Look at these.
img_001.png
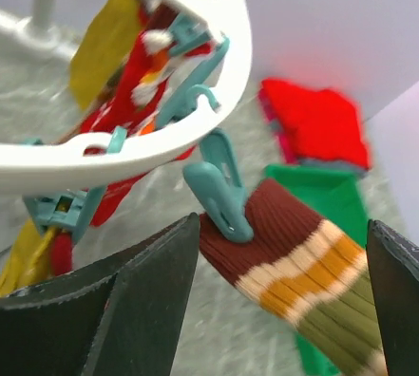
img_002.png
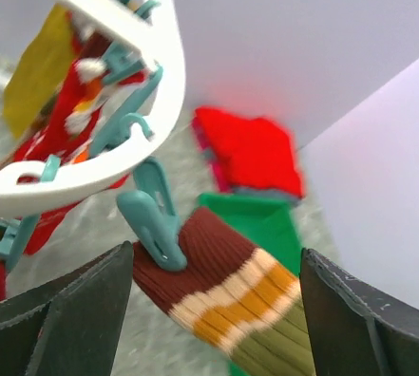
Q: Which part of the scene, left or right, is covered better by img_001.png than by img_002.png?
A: left
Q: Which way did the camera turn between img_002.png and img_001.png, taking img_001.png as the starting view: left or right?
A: right
